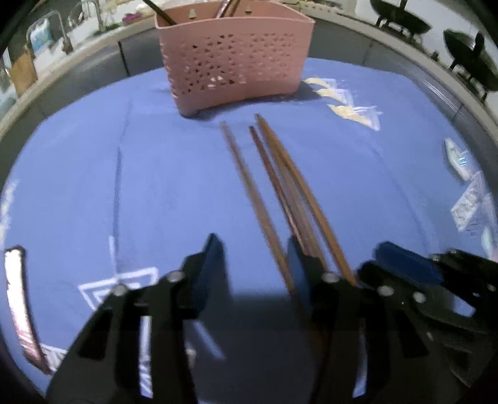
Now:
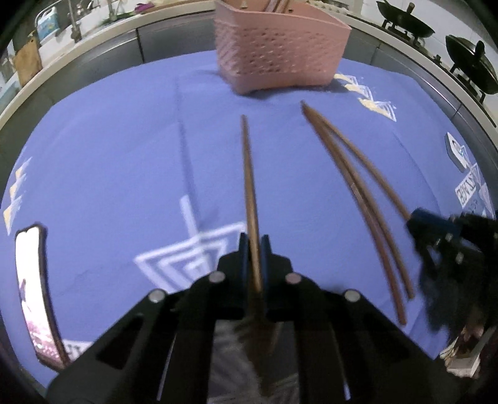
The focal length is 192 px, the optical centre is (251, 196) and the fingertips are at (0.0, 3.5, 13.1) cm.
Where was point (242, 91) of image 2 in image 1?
[186, 112]
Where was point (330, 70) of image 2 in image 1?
[292, 75]
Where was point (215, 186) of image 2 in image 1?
[136, 227]
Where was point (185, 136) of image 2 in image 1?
[121, 168]
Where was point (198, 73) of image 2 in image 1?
[154, 93]
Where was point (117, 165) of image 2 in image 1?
[71, 196]
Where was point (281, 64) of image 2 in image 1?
[229, 76]
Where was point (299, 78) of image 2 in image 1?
[252, 90]
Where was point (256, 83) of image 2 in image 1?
[199, 102]
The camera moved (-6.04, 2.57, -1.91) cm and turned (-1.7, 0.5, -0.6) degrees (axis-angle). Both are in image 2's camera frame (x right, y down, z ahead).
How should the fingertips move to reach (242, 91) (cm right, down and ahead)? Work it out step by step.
In image 1: (186, 112)
Lens distortion: too large to triangulate
Estimated depth ≈ 20.0 cm
Right of the camera ≈ -1.0 cm
Down from the camera ≈ -12.4 cm
Offset = (right, down, depth) - fingertips = (-1.0, -12.4, 20.0) - (0.0, 3.5, 13.1) = (-1.0, -15.9, 6.9) cm
Is that point where the fingertips would close? no
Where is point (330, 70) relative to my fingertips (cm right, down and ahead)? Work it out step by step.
In image 1: (292, 75)
Lens distortion: too large to triangulate
Estimated depth ≈ 20.9 cm
Right of the camera ≈ 11.1 cm
Down from the camera ≈ -17.7 cm
Offset = (right, down, depth) - fingertips = (11.1, -17.7, 20.9) - (0.0, 3.5, 13.1) = (11.1, -21.2, 7.8) cm
Is that point where the fingertips would close? no
